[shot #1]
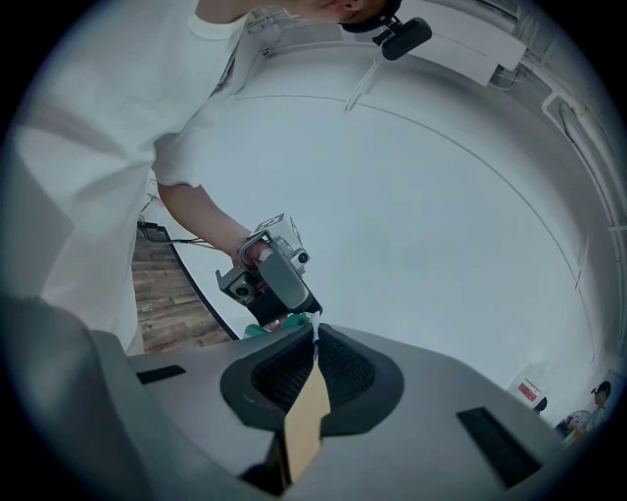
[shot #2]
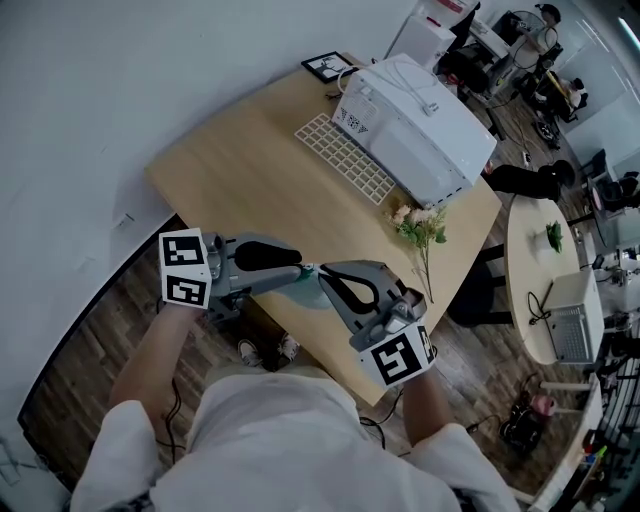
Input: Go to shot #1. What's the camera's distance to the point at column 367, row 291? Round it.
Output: Approximately 76 centimetres.
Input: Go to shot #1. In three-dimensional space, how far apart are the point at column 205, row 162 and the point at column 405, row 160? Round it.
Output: Approximately 195 centimetres.
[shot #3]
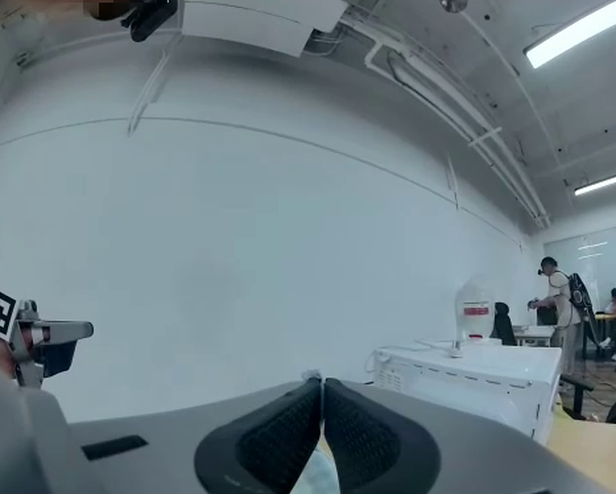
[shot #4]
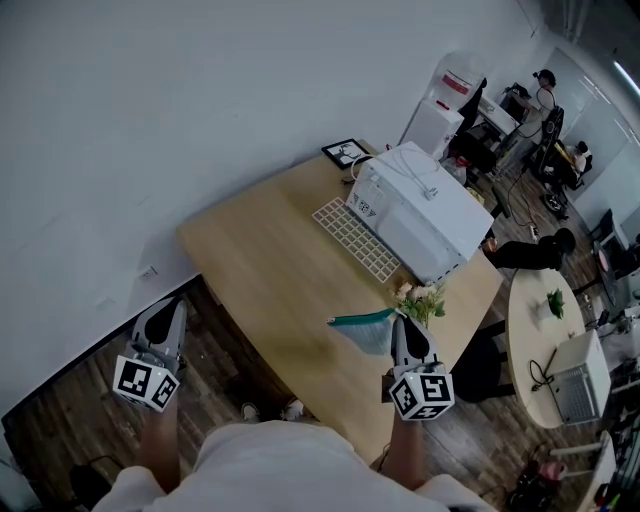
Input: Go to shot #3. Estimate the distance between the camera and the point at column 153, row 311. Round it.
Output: Approximately 68 centimetres.
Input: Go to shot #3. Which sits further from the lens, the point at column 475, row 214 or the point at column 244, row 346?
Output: The point at column 475, row 214.
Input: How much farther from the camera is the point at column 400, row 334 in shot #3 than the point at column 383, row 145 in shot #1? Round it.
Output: 30 centimetres.
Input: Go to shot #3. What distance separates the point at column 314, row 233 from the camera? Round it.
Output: Approximately 104 centimetres.
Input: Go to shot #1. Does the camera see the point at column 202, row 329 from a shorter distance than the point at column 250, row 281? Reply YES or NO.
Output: NO.
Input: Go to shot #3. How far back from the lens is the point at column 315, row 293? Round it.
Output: Approximately 94 centimetres.
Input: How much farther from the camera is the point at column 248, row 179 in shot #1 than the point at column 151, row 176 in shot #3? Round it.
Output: 23 centimetres.
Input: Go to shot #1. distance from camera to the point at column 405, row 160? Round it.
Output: Approximately 72 centimetres.
